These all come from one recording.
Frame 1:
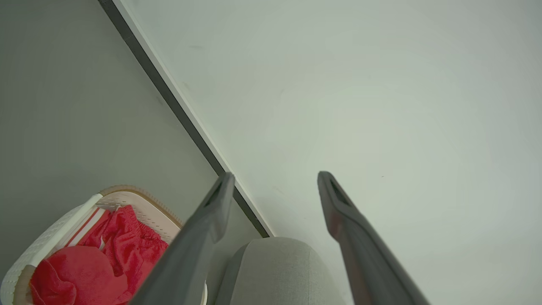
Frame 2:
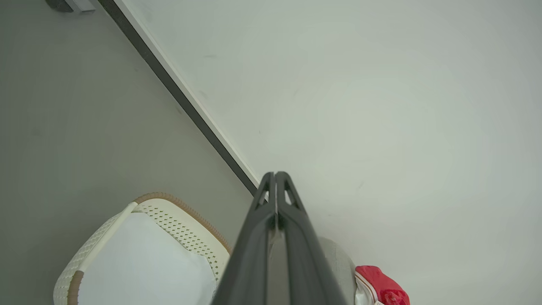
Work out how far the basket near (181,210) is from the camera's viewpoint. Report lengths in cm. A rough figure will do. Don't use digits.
Forty-three centimetres
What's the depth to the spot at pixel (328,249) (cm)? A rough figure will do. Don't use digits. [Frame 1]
One hundred four centimetres
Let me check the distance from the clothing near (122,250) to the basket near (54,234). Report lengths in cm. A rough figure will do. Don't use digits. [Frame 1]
Twelve centimetres
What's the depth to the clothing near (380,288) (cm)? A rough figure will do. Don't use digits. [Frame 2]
Fifty-seven centimetres
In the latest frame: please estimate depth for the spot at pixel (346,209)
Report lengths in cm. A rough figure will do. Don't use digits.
Eighty-eight centimetres
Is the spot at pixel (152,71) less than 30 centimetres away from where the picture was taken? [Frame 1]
No
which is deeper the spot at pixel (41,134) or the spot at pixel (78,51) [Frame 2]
The spot at pixel (78,51)
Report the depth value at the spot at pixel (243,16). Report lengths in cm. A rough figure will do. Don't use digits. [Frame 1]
Fifty-three centimetres
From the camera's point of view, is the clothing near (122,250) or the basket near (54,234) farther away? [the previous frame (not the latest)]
The clothing
